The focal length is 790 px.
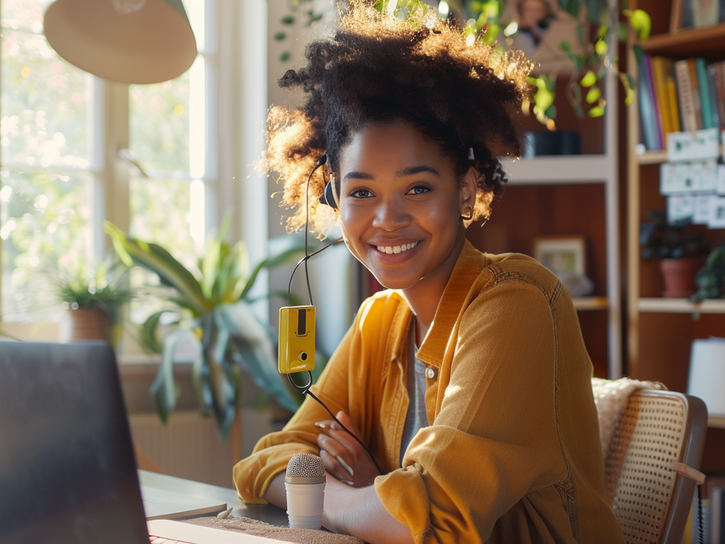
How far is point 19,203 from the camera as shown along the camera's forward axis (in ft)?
9.68

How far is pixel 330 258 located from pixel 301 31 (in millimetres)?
933

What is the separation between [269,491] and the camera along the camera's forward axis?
1237 mm

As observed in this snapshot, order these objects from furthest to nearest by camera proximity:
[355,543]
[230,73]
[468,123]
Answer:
1. [230,73]
2. [468,123]
3. [355,543]

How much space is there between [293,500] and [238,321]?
71.2 inches

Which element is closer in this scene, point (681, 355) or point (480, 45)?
point (480, 45)

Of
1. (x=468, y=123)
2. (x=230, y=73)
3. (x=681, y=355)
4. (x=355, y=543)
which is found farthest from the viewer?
(x=230, y=73)

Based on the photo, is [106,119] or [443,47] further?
[106,119]

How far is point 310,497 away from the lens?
1037mm

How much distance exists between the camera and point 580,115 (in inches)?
93.8

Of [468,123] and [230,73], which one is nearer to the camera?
[468,123]

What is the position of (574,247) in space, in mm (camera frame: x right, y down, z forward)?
(763, -90, 2826)

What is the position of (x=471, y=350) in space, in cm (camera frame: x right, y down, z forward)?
(15, 10, 105)

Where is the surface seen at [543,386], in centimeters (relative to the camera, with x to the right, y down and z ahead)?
(24, 15, 103)

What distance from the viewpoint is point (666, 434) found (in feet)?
3.82

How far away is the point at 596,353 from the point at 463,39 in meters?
1.75

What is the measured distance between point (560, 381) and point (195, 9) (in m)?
2.79

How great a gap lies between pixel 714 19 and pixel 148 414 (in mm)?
2418

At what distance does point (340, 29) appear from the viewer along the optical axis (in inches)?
53.5

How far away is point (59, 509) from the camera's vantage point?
0.58 metres

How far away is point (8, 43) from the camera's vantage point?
295 cm

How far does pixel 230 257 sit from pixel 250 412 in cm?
66

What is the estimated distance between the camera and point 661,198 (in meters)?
2.72
